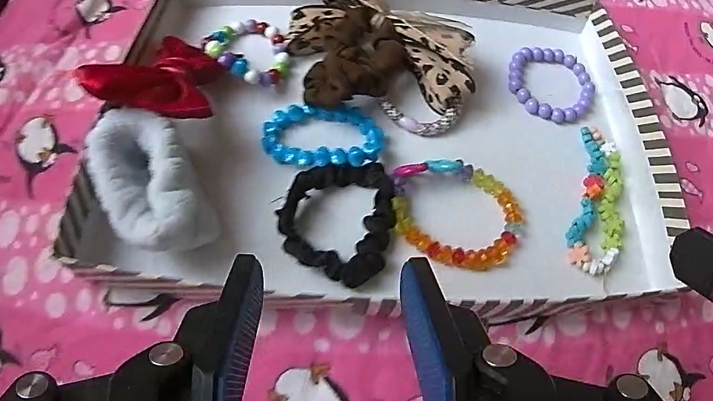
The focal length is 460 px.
The real-world width of the black scrunchie is close to 5.8 cm.
Between the black scrunchie located at 365,265 and the red bow located at 163,87, the distance is 13.7 cm.
